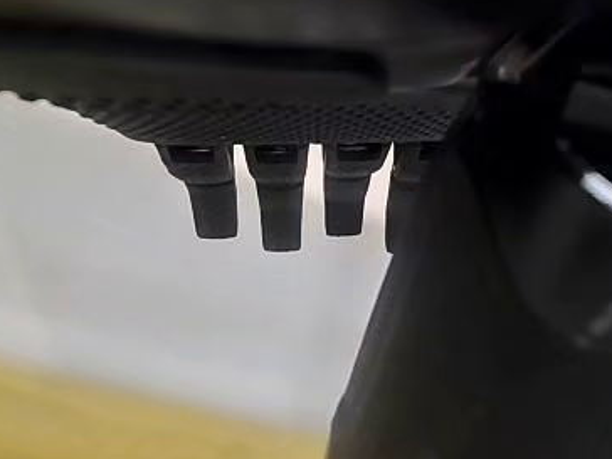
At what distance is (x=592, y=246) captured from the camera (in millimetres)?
53

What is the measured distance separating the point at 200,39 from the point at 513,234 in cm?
4.1

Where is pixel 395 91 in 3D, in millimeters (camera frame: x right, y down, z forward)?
(12, -18, 66)

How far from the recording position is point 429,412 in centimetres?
6.8

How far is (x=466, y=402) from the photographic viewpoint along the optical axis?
6.4 centimetres

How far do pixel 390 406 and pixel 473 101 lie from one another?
43mm

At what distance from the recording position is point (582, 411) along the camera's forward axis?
0.192ft

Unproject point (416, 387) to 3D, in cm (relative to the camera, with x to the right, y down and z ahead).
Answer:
(1.5, 2.1, 6.9)

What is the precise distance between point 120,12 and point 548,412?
0.065 metres

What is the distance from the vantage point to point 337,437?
0.086 meters

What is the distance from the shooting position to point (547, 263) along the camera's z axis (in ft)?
0.182

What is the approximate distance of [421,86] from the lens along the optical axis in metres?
0.065

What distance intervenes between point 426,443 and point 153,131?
0.213 feet

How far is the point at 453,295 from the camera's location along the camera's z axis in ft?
0.207

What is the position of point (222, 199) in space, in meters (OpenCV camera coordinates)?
(-0.024, -0.009, 0.148)

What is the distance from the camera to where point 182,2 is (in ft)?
0.170

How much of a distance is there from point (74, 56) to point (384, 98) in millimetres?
39

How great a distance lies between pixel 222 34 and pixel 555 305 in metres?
0.047
